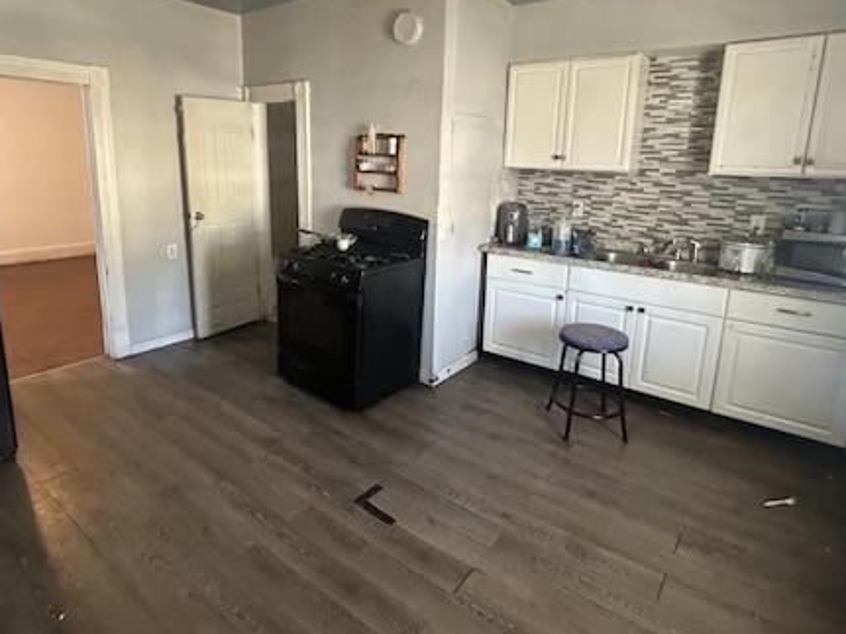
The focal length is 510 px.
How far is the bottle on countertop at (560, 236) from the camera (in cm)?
356.3
